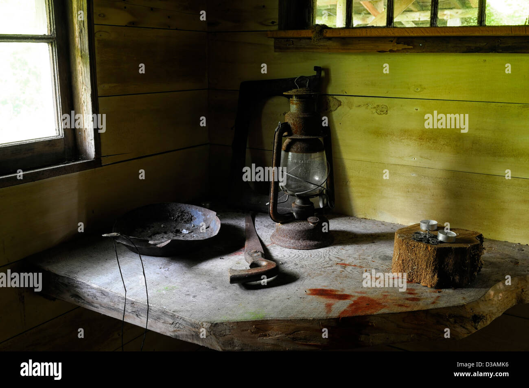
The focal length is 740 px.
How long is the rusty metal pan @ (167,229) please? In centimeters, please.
I'd say 22.2 centimeters.
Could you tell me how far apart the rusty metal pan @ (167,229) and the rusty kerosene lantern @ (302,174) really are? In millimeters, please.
307 millimeters
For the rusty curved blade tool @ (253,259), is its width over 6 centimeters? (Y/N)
Y
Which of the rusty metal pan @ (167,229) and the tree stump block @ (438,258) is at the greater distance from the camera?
The rusty metal pan is farther.
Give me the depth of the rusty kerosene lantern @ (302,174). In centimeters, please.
It's about 152.0 centimeters away.
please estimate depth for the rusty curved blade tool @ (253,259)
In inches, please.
54.6 inches or so.
